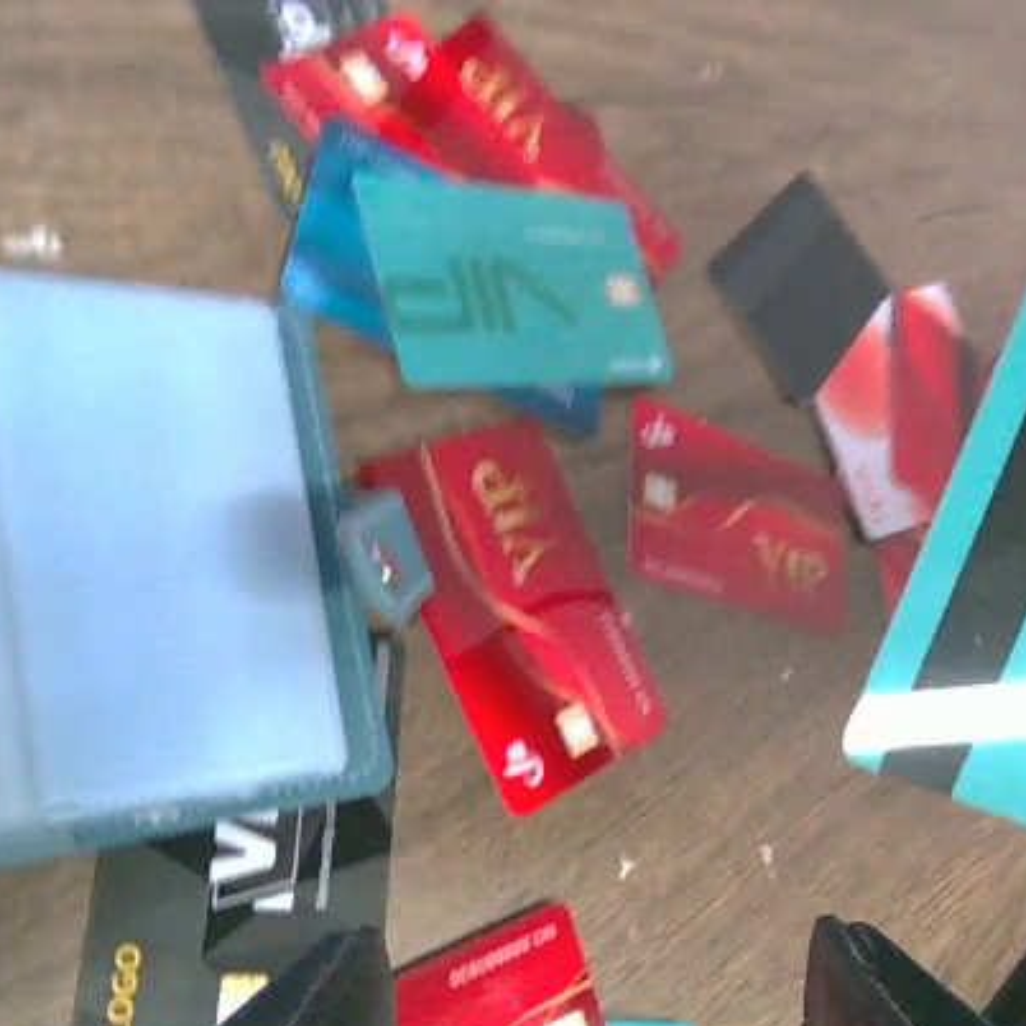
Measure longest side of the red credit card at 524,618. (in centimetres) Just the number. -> 8.5
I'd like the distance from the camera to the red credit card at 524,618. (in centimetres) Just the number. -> 23.6
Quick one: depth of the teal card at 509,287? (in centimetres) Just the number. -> 25.4
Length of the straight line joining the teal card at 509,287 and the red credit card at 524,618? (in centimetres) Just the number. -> 8.6
